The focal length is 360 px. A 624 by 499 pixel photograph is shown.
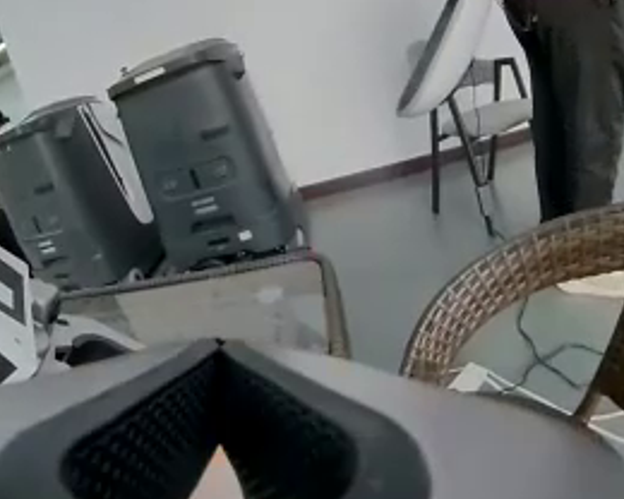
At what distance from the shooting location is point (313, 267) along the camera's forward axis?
48.0cm

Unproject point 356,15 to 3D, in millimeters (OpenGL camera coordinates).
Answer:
(286, 1206, -1680)

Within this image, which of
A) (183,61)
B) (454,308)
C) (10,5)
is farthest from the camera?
(10,5)

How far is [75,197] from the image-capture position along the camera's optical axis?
136.7cm

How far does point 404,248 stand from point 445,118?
1.910ft

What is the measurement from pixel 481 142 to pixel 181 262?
5.888ft

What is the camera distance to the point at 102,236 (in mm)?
1493

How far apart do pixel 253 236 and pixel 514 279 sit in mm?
1139

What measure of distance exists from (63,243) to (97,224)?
7.77 inches

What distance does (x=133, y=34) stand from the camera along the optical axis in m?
1.611

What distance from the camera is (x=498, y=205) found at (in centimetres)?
163.8

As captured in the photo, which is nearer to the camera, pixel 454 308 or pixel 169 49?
pixel 454 308

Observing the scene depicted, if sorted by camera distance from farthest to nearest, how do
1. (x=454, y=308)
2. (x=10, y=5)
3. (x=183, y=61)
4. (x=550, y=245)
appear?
(x=10, y=5) → (x=183, y=61) → (x=454, y=308) → (x=550, y=245)

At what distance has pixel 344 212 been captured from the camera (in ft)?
6.517

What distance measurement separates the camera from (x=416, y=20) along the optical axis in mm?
1718

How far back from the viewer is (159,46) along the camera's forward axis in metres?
1.665

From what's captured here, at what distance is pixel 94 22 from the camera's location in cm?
154.5

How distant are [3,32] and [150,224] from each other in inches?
65.18

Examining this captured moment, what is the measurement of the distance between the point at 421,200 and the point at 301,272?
60.40 inches

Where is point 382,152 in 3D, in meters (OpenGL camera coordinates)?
(0.426, 0.551, -2.099)

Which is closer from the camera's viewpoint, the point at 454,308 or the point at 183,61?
the point at 454,308

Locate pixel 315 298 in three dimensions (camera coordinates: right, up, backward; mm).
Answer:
(5, -56, -429)

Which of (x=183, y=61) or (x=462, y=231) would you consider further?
(x=462, y=231)
